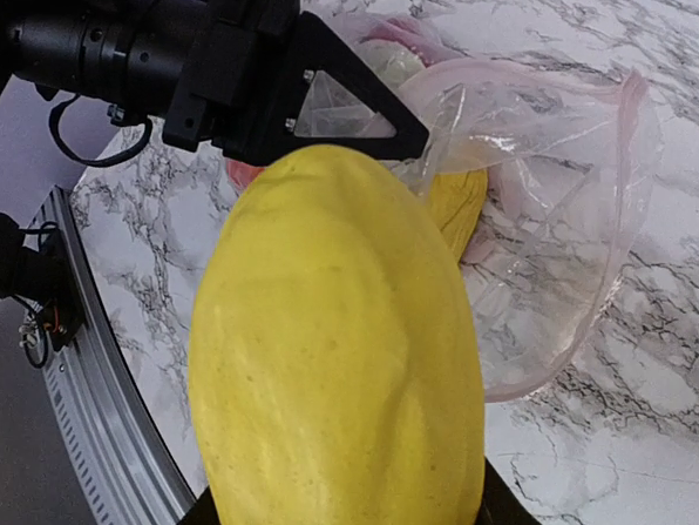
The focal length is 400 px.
How far back from pixel x=535, y=196 is pixel x=423, y=8 along the optical axis?

10.6 cm

Is pixel x=616, y=484 farther from the camera than pixel x=545, y=174?

No

For this photo, is pixel x=477, y=278 or pixel x=129, y=6 closer to the camera?

Pixel x=129, y=6

Depth to pixel x=524, y=368, please.

22.4 cm

Now find how far pixel x=616, y=484 is from pixel x=423, y=8.

44.3 cm

